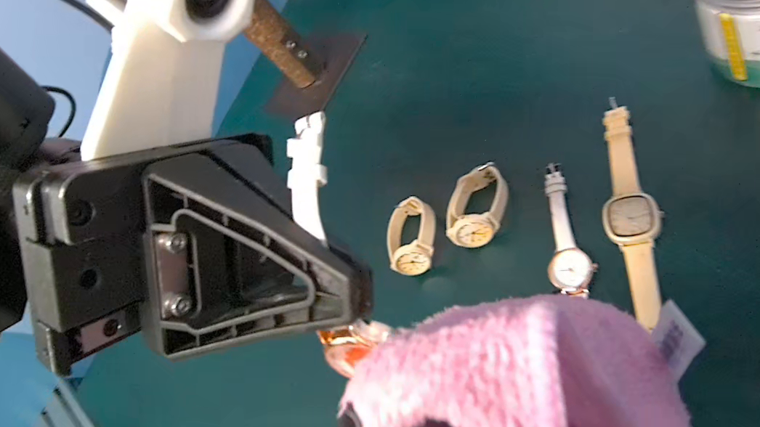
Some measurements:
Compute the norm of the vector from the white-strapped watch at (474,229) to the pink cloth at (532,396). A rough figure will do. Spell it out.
Three hundred twenty-four millimetres.
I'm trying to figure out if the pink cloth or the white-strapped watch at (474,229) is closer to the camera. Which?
The pink cloth.
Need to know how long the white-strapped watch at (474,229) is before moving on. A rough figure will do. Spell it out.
Seventy-five millimetres.
